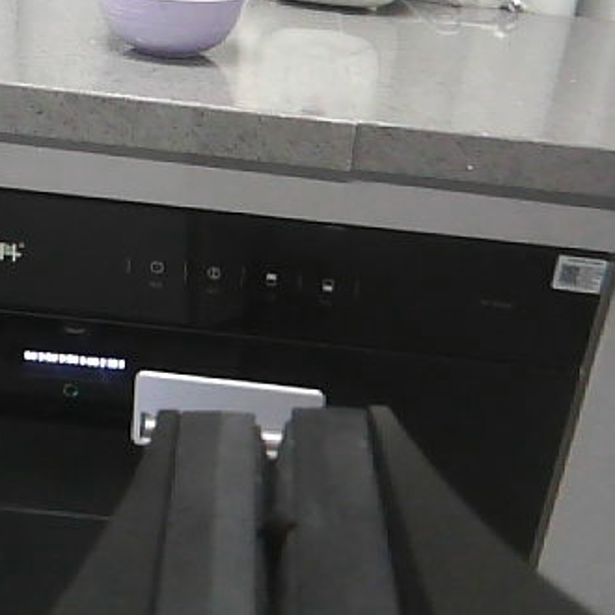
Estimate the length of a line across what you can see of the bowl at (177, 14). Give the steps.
Actual size ≈ 11.4 cm
Edges: (101, 9), (234, 19)
Size in pixels = √((234 - 101)² + (19 - 9)²) = 133 px
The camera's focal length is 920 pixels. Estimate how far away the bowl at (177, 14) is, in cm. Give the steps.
Distance = focal length × actual size / size in pixels = 920 × 11.4 / 133 = 78.9 cm
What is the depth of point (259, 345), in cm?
79.5
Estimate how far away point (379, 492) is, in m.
0.10
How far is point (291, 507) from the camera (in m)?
0.10
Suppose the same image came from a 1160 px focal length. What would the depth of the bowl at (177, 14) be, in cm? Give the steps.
Distance = focal length × actual size / size in pixels = 1160 × 11.4 / 133 = 99.4 cm
